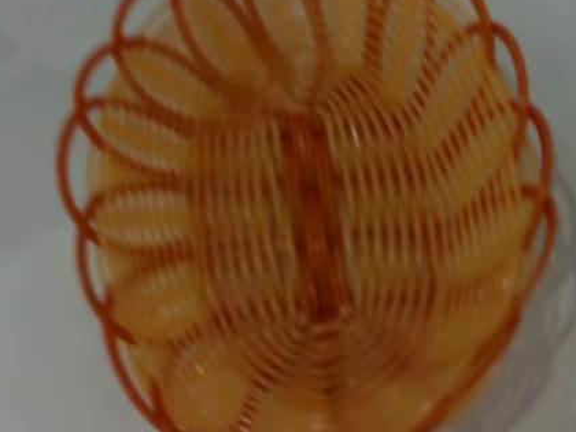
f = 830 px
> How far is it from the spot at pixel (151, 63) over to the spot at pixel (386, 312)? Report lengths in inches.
4.8
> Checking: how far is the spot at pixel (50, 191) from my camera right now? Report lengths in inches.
12.6
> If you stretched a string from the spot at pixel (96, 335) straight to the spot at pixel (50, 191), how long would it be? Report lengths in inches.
2.5
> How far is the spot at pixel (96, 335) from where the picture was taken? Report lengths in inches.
11.4
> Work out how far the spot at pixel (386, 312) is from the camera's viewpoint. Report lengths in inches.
10.2
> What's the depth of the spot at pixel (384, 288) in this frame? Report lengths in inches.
10.3
